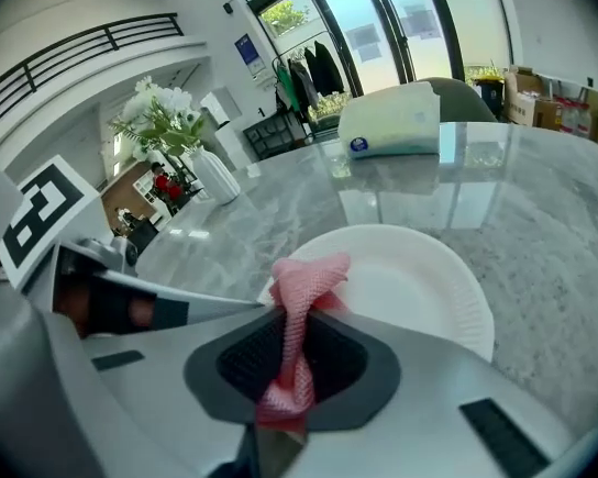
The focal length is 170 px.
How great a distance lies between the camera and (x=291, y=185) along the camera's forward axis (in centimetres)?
26.0

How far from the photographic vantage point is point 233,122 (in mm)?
2432

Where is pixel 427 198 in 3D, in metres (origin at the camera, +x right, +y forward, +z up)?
(0.125, 0.134, 0.037)

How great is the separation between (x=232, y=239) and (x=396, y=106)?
11.13 inches

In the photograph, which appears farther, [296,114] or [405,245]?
[296,114]

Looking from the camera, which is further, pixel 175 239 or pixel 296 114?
pixel 296 114

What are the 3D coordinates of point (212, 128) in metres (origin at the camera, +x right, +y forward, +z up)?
(-1.656, 2.526, 2.099)

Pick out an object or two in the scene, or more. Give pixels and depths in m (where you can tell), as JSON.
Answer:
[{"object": "plate", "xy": [416, 277], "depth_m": 0.097}, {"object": "cloth", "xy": [306, 277]}]

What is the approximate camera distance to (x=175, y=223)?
44.3 centimetres

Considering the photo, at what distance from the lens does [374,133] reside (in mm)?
178

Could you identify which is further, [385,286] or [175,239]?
[175,239]

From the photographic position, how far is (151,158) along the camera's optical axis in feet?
13.18

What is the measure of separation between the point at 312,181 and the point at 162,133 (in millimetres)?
326

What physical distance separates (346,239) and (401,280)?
0.173ft

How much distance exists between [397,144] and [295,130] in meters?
2.79

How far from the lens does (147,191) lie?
4507 mm

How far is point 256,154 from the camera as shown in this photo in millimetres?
2917

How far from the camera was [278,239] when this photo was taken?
7.35 inches
